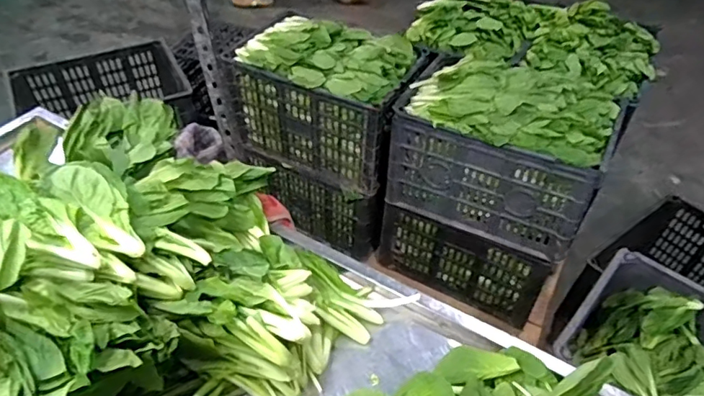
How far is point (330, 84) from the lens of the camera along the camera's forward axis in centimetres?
126.1

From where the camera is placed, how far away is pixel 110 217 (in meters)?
0.534

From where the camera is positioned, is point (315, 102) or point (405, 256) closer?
point (315, 102)

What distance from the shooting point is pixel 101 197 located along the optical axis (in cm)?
55.0

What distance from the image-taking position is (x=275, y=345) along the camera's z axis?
54.7 centimetres

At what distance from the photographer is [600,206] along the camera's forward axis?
1859 mm

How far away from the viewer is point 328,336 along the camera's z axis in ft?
2.113

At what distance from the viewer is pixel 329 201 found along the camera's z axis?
149.7cm

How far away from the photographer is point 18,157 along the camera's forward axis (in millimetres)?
822

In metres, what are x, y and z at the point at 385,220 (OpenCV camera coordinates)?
(0.096, 0.066, 1.454)

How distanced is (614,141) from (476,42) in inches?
18.74

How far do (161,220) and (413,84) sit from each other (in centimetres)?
85.5

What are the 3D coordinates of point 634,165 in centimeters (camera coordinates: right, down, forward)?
(120.4, -13.5, 220.1)

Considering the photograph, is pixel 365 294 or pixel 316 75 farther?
pixel 316 75

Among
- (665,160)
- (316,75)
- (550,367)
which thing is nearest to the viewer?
(550,367)

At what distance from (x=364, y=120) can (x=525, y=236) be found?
0.484 m

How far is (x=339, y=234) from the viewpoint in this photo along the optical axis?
1.575m

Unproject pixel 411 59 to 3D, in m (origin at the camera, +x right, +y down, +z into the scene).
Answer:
(0.156, -0.365, 1.378)

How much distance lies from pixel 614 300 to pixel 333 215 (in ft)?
2.536

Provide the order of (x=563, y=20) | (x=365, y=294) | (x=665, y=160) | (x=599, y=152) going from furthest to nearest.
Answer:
(x=665, y=160) > (x=563, y=20) > (x=599, y=152) > (x=365, y=294)

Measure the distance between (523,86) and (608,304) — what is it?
0.542 m

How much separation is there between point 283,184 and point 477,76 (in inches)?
25.10

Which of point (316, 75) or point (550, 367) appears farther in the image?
point (316, 75)
